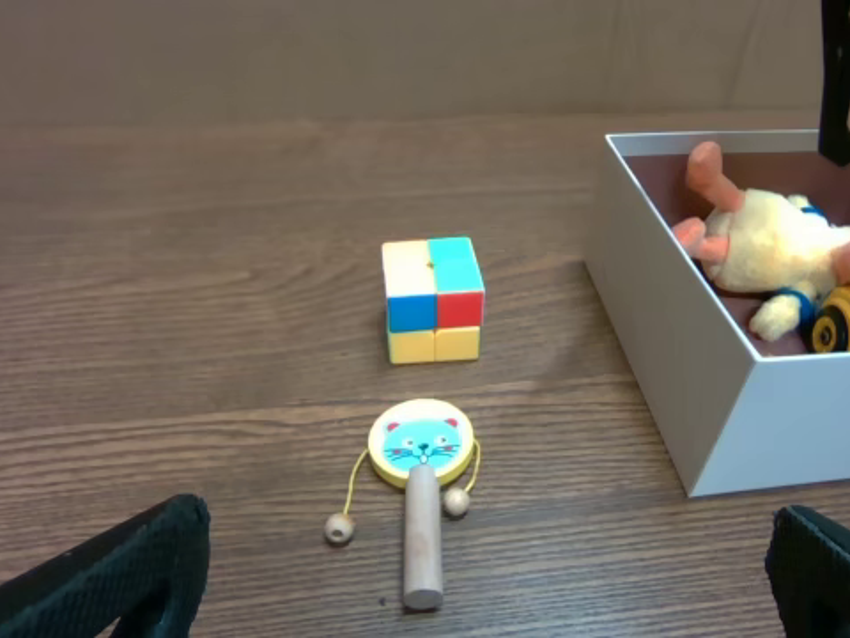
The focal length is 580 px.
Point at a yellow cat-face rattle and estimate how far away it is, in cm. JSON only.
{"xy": [422, 451], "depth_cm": 26.6}
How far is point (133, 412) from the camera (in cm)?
28.8
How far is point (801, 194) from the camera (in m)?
0.386
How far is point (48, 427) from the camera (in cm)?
27.9
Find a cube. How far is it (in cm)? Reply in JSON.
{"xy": [432, 277], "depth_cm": 29.8}
